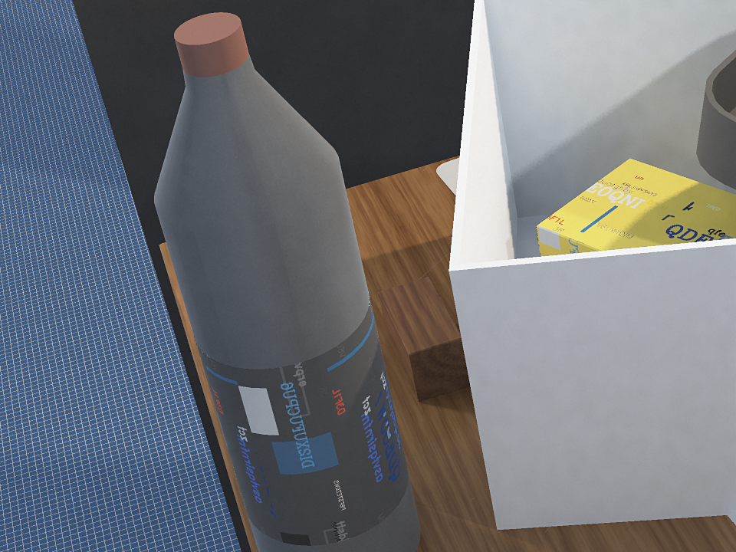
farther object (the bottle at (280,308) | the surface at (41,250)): The surface at (41,250)
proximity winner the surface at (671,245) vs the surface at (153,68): The surface at (671,245)
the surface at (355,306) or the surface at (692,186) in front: The surface at (355,306)
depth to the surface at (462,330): 32.3 inches
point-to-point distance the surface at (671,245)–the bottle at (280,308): 7.2 inches
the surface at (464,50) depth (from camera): 58.6 inches
